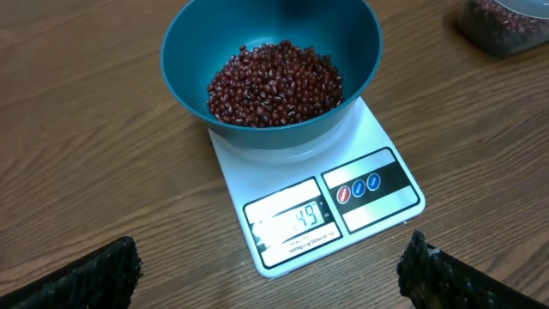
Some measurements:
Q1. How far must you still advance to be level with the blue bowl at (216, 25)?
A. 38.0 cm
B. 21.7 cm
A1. B

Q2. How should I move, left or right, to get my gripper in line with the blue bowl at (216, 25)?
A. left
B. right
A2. A

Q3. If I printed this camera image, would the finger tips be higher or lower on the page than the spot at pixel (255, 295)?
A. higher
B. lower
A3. A

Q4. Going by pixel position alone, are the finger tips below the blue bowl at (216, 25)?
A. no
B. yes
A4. B

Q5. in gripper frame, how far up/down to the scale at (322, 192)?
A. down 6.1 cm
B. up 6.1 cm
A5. A

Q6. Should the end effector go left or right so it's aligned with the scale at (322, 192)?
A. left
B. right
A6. B

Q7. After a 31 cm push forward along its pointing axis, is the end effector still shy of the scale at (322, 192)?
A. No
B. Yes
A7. A

